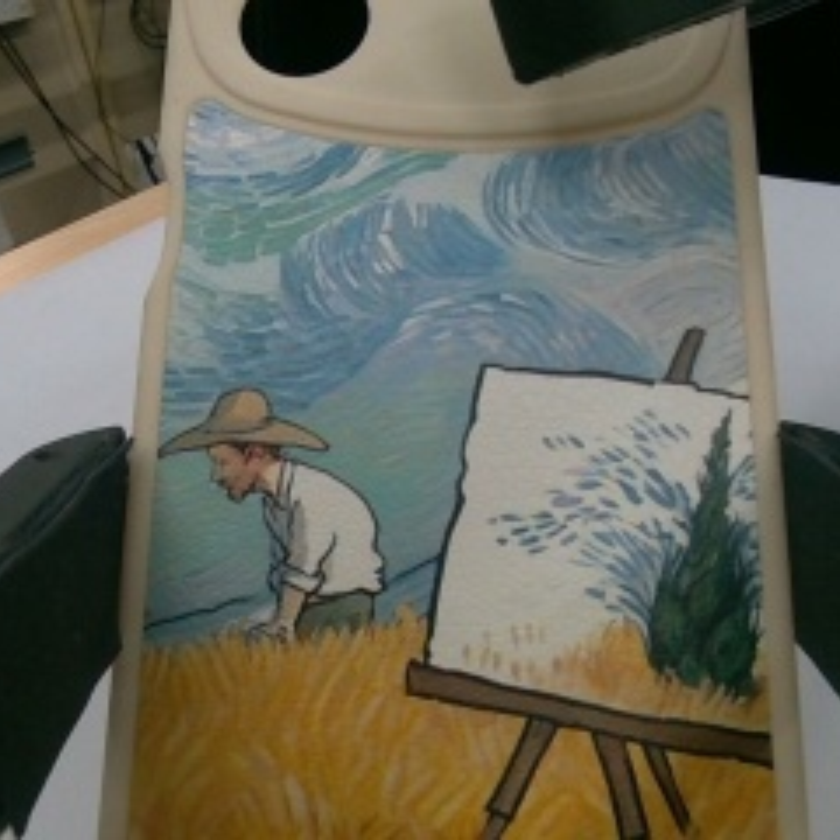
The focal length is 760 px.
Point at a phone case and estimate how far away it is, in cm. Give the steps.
Pixel: (456, 603)
Edges: (138, 418), (775, 418)
Span in the image = 775 − 138 = 637 px
True span ≈ 7.1 cm
Distance from the camera = focal length × true span / span in the image = 760 × 7.1 / 637 = 8.5 cm
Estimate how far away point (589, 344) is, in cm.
8.5
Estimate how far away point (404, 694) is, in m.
0.078
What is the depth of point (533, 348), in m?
0.085
